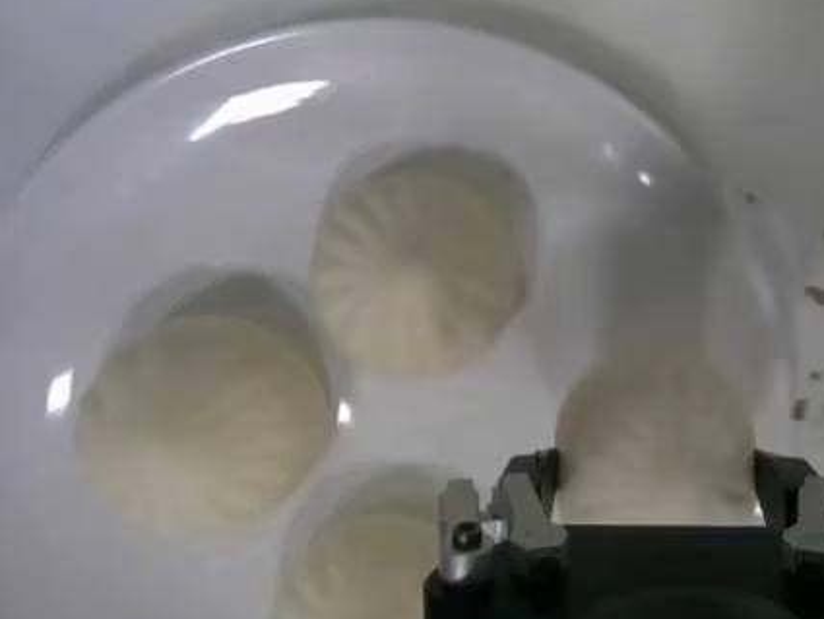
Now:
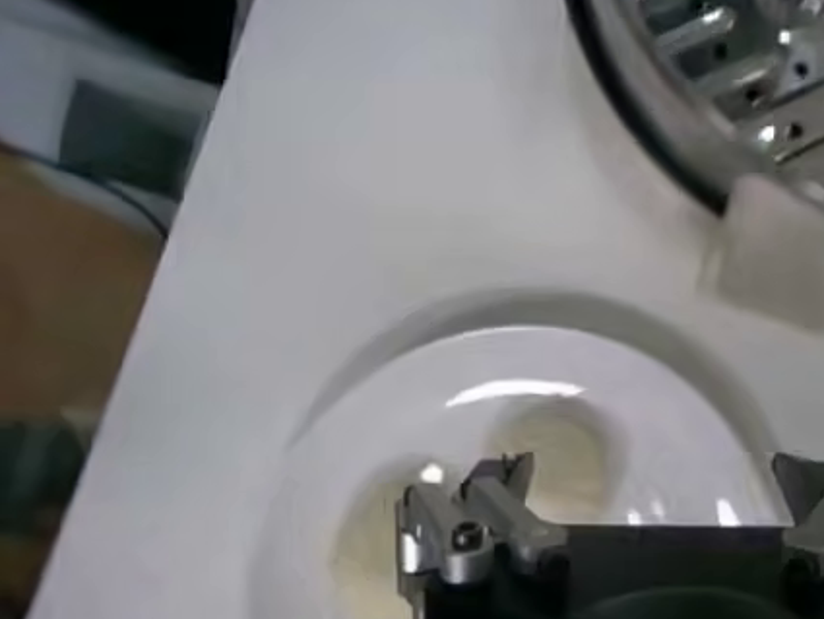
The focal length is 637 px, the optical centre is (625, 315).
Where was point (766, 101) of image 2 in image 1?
out of view
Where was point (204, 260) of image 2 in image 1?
out of view
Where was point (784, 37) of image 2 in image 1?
out of view
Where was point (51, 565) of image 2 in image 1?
out of view
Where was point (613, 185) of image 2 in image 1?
out of view
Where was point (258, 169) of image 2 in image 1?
out of view
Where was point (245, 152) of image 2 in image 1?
out of view
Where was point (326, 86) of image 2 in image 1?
out of view
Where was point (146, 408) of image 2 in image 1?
out of view
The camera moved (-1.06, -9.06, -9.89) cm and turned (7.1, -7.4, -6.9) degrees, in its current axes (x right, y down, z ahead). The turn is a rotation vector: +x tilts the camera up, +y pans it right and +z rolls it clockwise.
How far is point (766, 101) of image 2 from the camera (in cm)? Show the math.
In image 1: out of view, so can't triangulate
Depth ≈ 27.6 cm
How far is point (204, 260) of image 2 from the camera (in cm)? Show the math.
In image 1: out of view, so can't triangulate
Depth ≈ 38.7 cm
